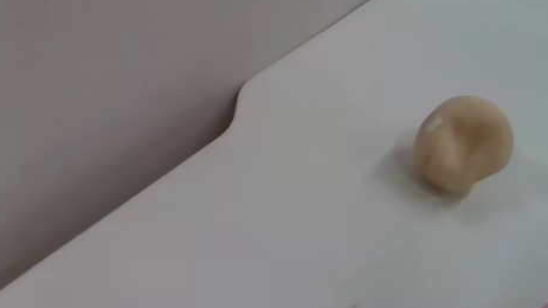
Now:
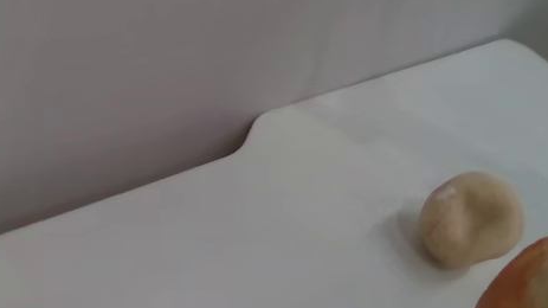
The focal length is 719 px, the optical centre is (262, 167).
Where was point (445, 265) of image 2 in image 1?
[447, 191]
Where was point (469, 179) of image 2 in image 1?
[453, 105]
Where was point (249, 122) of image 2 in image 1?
[235, 92]
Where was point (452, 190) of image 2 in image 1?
[439, 119]
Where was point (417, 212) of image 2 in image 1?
[411, 146]
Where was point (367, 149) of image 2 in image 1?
[353, 92]
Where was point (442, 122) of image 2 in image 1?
[421, 43]
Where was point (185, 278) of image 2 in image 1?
[209, 265]
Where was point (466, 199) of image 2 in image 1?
[454, 126]
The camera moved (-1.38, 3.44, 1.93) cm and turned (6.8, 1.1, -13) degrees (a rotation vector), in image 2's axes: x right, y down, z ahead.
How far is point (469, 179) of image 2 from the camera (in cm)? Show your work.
In image 1: (453, 105)
Lens distortion: small
Corrected for the turn = (453, 105) rotated by (-6.8, -1.1, 13) degrees = (438, 233)
Disparity in y = 233 − 179 = 54 px
Pixels from centre = 233 − 167 = 66 px
Depth = (focal length × move down − pixels from centre × move ahead) ÷ disparity = (719 × 3.44 − 66 × 1.93) ÷ 54 = (2473.36 − 127.38) ÷ 54 = 2345.98 ÷ 54 = 43.4 cm
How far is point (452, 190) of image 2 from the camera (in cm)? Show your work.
In image 1: (439, 119)
Lens distortion: small
Corrected for the turn = (439, 119) rotated by (-6.8, -1.1, 13) degrees = (422, 243)
Disparity in y = 243 − 190 = 53 px
Pixels from centre = 243 − 167 = 76 px
Depth = (focal length × move down − pixels from centre × move ahead) ÷ disparity = (719 × 3.44 − 76 × 1.93) ÷ 53 = (2473.36 − 146.68) ÷ 53 = 2326.68 ÷ 53 = 43.9 cm
